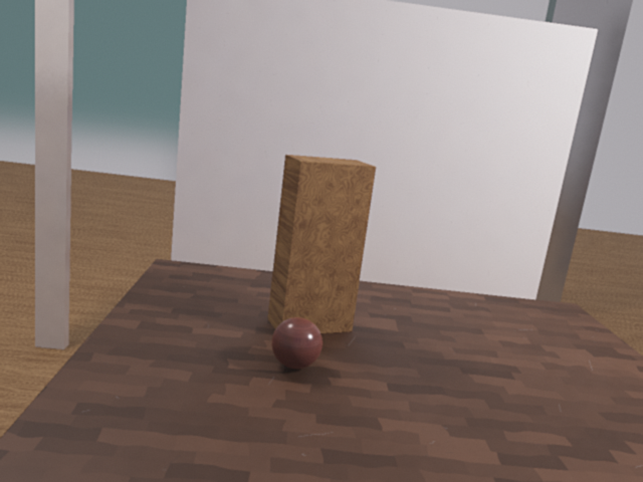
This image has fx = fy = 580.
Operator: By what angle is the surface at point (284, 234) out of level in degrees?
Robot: 90°
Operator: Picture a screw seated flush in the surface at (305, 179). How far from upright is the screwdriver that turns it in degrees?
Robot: 90°
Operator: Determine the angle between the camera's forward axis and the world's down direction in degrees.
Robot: 76°
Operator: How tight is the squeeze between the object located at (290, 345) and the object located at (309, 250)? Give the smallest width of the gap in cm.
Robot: 4.9 centimetres
